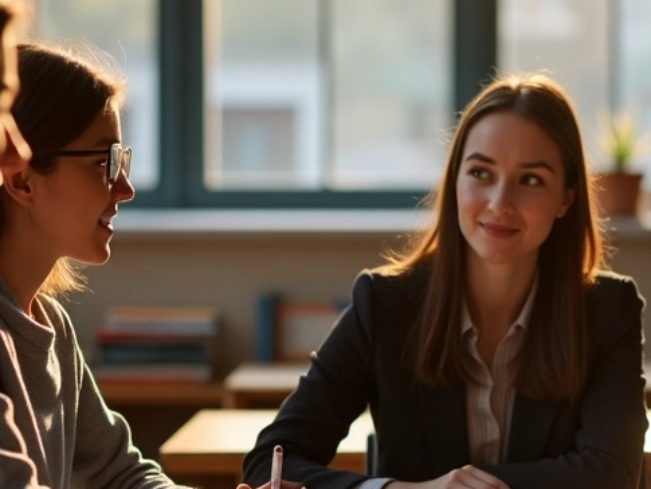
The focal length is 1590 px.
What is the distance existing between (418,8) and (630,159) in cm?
92

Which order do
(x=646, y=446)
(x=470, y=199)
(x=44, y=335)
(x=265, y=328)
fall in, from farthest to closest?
(x=265, y=328)
(x=646, y=446)
(x=470, y=199)
(x=44, y=335)

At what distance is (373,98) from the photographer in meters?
5.49

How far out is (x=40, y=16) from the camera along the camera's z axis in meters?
5.52

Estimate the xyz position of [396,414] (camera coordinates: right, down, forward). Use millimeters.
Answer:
(107, 256, 2394)

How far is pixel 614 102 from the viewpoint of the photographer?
5421mm

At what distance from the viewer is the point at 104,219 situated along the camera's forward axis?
6.58ft

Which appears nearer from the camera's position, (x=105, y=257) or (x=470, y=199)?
(x=105, y=257)

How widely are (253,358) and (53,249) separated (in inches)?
124

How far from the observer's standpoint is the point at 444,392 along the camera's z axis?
7.81ft

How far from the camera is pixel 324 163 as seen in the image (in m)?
5.50

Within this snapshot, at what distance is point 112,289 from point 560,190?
285 cm

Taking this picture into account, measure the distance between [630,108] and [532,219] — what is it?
3134 millimetres

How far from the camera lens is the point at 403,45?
5.45 m

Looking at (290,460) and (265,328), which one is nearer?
(290,460)

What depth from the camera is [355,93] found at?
5491 mm

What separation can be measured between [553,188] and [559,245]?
11 cm

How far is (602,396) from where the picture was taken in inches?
92.4

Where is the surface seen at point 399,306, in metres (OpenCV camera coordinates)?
(0.11, 0.10, 2.43)

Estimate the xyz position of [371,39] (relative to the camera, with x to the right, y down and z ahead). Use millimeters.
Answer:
(157, -698, 5462)

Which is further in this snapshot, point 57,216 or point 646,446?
point 646,446

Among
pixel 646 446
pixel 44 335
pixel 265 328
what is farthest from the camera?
pixel 265 328

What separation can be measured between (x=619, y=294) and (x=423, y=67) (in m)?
3.08
